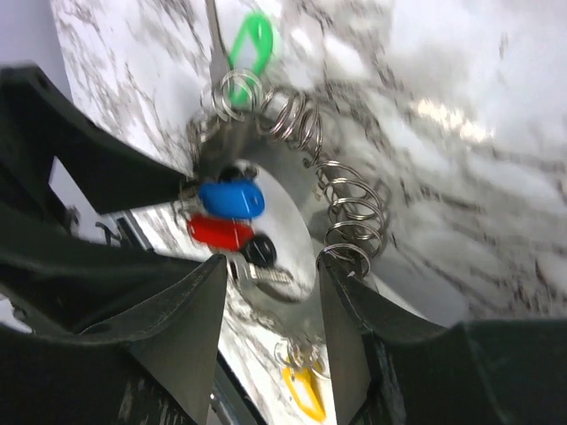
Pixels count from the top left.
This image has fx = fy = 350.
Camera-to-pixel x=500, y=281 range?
Around 4.2 inches.
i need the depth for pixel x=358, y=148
Around 5.2 inches.
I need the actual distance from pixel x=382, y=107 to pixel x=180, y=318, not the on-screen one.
Around 3.6 inches.
